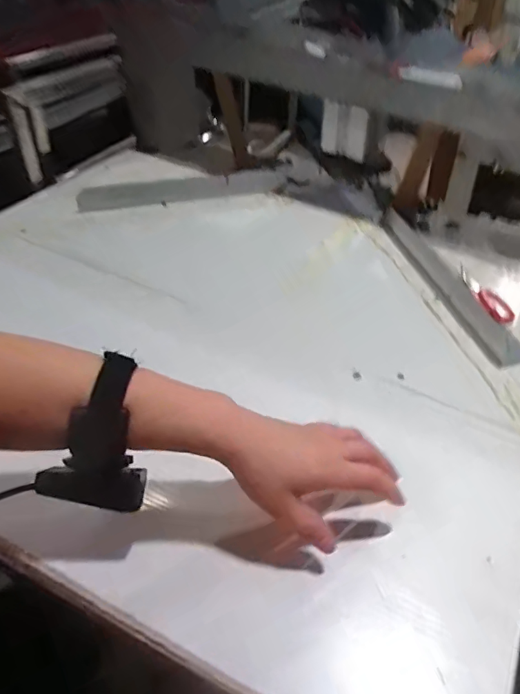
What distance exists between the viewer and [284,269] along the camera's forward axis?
2.521 ft

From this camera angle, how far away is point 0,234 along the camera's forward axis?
2.476ft

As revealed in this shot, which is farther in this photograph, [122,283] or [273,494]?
[122,283]

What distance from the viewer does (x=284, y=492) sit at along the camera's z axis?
0.375 meters

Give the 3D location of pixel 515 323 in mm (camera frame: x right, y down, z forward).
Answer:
(323, -30, 611)

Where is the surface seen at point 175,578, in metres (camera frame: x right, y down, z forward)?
(-0.063, 0.180, 0.407)

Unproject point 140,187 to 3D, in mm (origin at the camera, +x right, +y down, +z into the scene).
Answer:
(-174, -238, 795)

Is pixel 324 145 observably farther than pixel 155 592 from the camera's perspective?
Yes

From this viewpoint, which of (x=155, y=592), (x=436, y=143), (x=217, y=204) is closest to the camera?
(x=155, y=592)

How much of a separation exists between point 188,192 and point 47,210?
0.664 feet

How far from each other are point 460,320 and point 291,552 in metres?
0.371

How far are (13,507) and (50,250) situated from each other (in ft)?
1.207

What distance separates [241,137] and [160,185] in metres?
0.404

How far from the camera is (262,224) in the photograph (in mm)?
838

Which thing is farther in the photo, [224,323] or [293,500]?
[224,323]

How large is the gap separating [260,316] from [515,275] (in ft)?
1.223

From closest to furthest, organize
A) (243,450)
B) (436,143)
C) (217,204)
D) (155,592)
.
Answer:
(243,450), (155,592), (436,143), (217,204)

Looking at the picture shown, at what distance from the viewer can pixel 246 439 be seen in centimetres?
36.5

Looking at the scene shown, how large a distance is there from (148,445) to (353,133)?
1.945ft

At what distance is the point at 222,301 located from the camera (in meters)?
0.796

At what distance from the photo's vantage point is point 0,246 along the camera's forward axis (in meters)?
0.759

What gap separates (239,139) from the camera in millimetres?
1119

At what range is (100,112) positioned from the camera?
4.878 ft
